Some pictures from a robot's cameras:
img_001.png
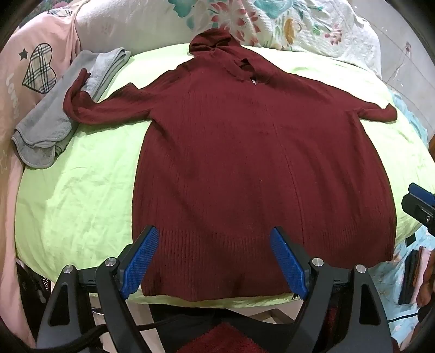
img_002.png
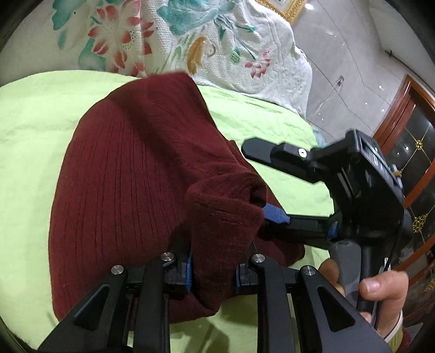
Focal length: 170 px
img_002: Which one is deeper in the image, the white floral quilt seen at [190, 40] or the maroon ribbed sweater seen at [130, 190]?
the white floral quilt
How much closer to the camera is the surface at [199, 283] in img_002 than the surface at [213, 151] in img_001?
0.162 m
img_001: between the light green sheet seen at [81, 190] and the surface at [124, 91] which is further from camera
the surface at [124, 91]
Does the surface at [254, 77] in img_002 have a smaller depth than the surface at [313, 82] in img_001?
no
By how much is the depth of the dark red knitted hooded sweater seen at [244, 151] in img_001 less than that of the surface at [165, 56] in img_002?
0.116 m
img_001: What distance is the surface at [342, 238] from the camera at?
0.164 m
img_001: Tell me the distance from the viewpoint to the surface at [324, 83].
0.375 m
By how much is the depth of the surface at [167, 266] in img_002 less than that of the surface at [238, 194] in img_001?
0.132 m
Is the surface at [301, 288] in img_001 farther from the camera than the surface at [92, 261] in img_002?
no
